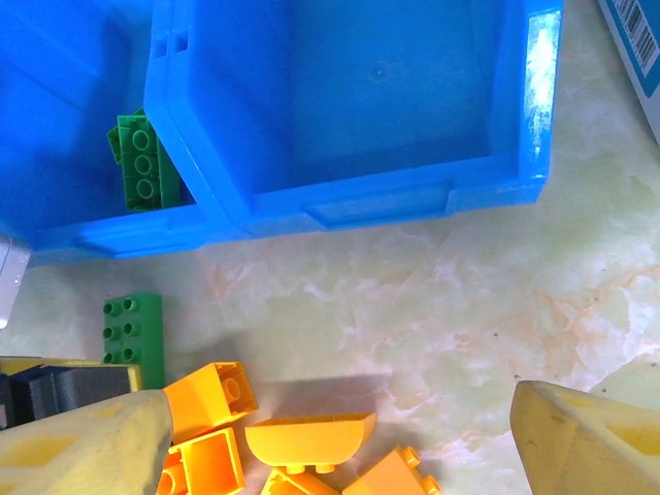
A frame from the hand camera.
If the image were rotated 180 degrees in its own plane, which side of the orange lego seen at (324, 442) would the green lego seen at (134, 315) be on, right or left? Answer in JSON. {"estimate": "right"}
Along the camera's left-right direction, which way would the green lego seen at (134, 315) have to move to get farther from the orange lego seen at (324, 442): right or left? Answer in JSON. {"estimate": "left"}
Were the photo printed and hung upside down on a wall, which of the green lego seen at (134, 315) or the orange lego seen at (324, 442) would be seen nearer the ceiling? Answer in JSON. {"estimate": "the orange lego"}
